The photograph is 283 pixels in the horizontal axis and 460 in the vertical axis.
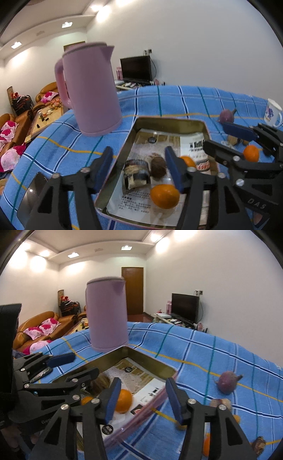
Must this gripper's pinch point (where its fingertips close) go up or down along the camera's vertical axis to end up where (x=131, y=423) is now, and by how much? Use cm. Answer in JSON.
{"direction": "down", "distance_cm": 5.0}

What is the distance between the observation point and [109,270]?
3153mm

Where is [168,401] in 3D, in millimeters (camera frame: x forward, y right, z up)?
(178, 47, -91)

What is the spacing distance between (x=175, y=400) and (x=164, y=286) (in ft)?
9.849

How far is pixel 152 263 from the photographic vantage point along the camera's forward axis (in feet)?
8.972

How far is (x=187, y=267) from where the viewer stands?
1.435m

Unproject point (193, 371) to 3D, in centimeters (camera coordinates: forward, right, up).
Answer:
(24.1, 12.4, -4.8)

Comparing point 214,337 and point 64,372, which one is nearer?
point 64,372

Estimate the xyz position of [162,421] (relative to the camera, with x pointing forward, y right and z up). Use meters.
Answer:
(0.146, 0.032, -0.111)

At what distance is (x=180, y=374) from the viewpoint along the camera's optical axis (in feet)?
0.781

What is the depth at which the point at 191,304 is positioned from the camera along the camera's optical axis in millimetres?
1506

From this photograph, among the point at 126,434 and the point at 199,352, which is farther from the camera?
the point at 199,352

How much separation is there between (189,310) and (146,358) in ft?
5.577

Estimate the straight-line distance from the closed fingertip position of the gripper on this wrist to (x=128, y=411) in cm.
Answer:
7.4

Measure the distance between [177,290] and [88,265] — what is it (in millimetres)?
3542

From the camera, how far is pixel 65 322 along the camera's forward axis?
7.805 feet

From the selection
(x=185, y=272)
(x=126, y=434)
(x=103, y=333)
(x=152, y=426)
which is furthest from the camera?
(x=185, y=272)

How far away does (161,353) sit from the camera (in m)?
0.312

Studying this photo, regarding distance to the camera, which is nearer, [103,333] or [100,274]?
[103,333]

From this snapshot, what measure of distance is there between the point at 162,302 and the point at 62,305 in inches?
134.27

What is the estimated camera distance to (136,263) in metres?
3.230

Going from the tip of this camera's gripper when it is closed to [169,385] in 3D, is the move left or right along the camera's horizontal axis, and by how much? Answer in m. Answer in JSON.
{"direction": "right", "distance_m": 0.026}

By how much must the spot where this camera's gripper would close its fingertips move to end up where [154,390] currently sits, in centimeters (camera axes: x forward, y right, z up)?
(6.9, 2.1, -3.8)

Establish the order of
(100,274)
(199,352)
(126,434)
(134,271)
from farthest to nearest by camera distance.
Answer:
(134,271) > (100,274) > (199,352) > (126,434)

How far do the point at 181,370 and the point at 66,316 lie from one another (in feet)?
13.612

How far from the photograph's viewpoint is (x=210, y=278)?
1085 mm

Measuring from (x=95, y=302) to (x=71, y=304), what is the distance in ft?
12.644
